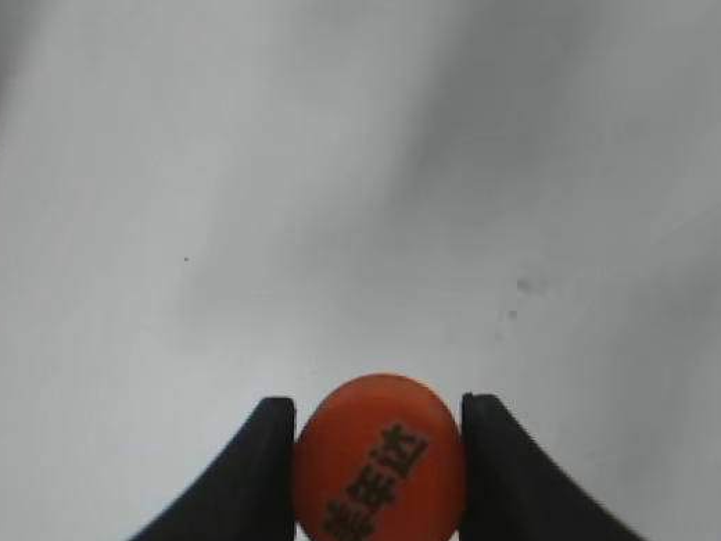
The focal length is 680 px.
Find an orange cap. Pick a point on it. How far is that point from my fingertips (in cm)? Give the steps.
Where the fingertips would meet: at (381, 450), depth ~ 12.1 cm
Orange cap: at (379, 468), depth ~ 9.9 cm
Ahead = object depth - fingertip depth = 9.9 - 12.1 = -2.2 cm
Right of the fingertips ~ 0.0 cm
Down from the fingertips ~ -0.2 cm
Straight-line distance = sqrt(ahead**2 + right**2 + down**2) = sqrt((-2.2)**2 + 0.0**2 + (-0.2)**2) = 2.2 cm
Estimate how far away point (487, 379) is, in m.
0.19
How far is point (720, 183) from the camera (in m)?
0.18
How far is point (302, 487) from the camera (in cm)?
10.3
